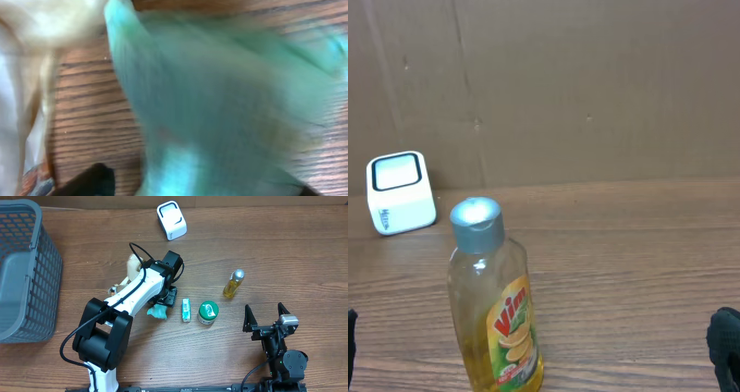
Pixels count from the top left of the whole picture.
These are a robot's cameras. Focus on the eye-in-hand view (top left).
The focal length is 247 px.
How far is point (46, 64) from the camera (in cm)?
11.4
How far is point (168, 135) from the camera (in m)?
0.121
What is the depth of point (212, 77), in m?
0.107
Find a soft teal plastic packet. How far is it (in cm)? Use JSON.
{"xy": [225, 105], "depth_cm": 11.1}
